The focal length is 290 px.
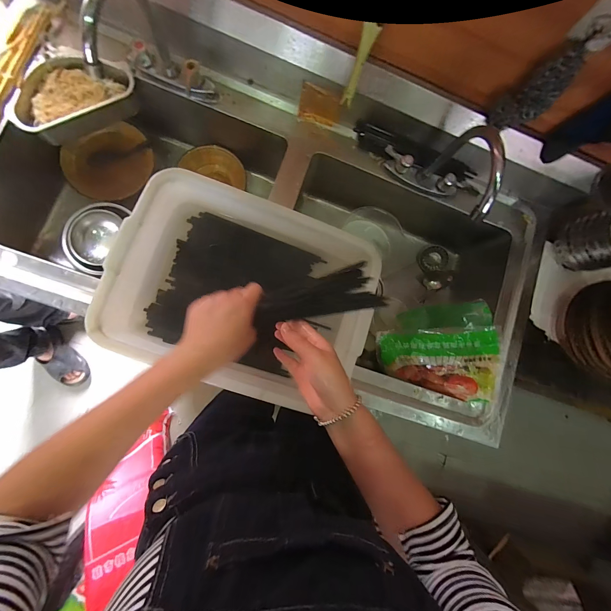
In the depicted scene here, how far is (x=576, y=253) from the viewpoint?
0.606 m

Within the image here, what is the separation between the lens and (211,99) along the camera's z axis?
594 mm

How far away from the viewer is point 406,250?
2.763 ft

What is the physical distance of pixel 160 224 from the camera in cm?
51.1

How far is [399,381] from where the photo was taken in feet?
1.980

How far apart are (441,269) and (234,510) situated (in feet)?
2.502

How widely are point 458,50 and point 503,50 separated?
66 millimetres

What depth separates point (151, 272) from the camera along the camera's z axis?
1.716ft

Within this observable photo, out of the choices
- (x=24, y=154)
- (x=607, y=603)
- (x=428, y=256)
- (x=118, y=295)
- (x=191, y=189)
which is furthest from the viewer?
(x=607, y=603)

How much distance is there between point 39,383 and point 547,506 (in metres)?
2.170

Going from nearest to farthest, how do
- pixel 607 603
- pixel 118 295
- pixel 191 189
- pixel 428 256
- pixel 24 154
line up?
pixel 118 295 < pixel 191 189 < pixel 24 154 < pixel 428 256 < pixel 607 603

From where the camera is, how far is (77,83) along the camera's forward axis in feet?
1.834

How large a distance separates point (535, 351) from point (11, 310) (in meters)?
1.329

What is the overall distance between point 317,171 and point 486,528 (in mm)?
1287

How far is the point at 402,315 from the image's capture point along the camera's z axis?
0.756 meters

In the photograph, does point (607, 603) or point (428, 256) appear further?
point (607, 603)

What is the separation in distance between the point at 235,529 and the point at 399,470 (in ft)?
0.576

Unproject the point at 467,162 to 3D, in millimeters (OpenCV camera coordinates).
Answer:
(351, -311, 637)

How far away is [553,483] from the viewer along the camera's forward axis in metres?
1.335

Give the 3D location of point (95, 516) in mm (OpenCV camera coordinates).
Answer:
(-649, 651, 908)

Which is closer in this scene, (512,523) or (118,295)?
(118,295)

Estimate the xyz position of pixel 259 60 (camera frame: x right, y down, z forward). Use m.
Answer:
(-0.092, -0.489, 0.588)
